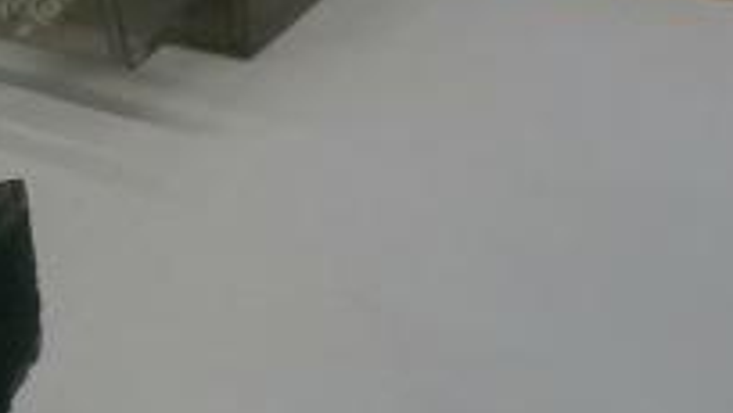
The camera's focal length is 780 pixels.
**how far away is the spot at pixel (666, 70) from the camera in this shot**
34.0 cm

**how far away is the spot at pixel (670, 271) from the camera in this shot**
24.2 cm

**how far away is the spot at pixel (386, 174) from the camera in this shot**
27.9 cm

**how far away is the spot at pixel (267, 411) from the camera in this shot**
19.9 cm

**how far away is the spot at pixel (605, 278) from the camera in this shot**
23.9 cm

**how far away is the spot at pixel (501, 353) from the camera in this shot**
21.5 cm

